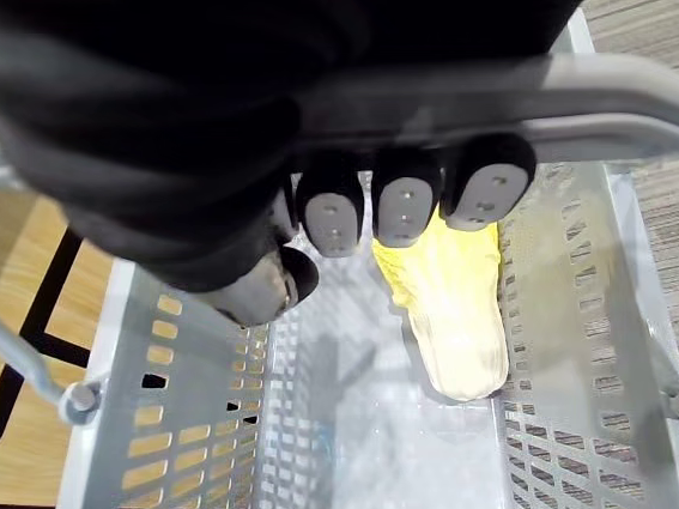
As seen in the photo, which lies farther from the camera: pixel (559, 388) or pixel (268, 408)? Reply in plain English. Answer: My answer is pixel (268, 408).
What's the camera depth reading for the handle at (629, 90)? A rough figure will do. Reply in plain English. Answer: Estimated at 61 mm.
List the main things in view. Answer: robotic hand, grey plastic basket, basket handles, yellow and white item
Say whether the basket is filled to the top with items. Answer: No, the basket is mostly empty.
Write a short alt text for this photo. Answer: A black and grey robotic hand reaches over a light grey plastic basket with a pale yellow and white item inside.
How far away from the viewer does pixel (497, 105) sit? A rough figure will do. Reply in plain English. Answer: Pixel (497, 105) sits about 65 mm away.
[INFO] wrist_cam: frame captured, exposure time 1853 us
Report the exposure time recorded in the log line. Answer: The recorded exposure time is 1853 us.
